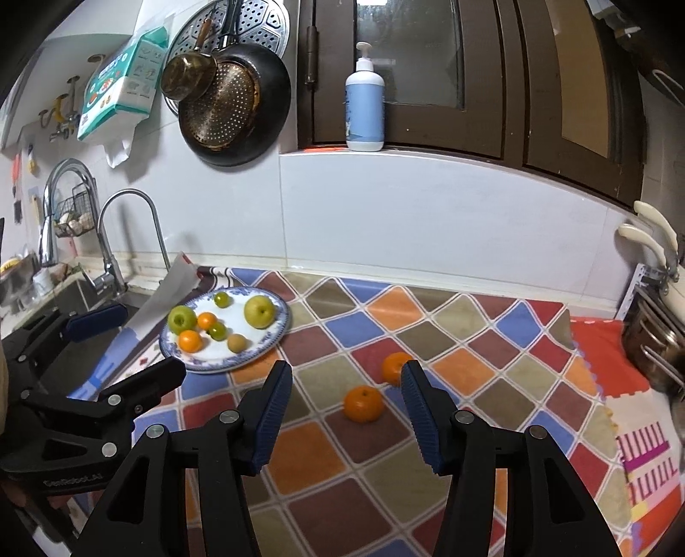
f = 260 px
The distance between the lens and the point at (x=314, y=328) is 15.6 inches.
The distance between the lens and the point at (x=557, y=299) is 15.0 inches.
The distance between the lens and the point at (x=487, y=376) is 12.1 inches.
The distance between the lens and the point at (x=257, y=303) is 14.6 inches.
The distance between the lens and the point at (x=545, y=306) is 14.7 inches.
